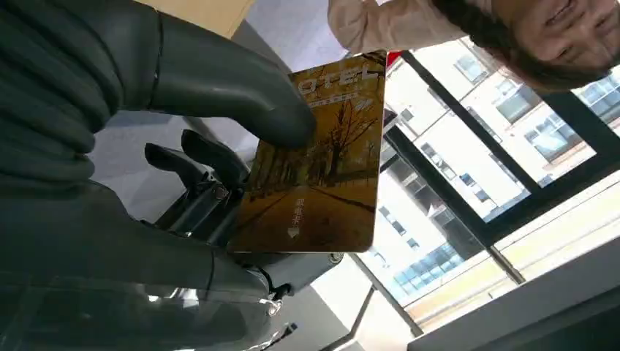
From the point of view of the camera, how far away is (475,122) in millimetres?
3079

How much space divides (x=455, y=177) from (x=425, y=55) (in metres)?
1.27

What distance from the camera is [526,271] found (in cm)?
304.0

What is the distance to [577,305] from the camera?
6.638 ft

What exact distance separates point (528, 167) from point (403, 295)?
188.9 centimetres

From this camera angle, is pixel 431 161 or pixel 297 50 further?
pixel 431 161

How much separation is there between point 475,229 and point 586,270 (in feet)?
3.25

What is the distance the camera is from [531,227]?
3046mm

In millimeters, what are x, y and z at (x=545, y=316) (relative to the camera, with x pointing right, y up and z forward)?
(1604, -951, 2137)

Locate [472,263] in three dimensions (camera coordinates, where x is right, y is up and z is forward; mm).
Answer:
(1730, -918, 3360)

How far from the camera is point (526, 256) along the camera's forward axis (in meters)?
3.07

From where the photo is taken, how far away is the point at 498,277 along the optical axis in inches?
129.22

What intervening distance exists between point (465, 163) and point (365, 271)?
1.64 m

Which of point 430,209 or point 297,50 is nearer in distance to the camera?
point 297,50

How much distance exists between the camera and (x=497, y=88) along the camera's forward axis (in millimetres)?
2988

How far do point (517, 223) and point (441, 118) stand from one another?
1222 millimetres

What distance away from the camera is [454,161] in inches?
126.70

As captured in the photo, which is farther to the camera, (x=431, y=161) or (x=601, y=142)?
(x=431, y=161)

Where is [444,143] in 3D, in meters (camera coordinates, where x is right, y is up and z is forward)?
(1.375, 0.350, 3.236)

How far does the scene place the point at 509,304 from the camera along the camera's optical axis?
7.923ft

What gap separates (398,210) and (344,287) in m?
1.02
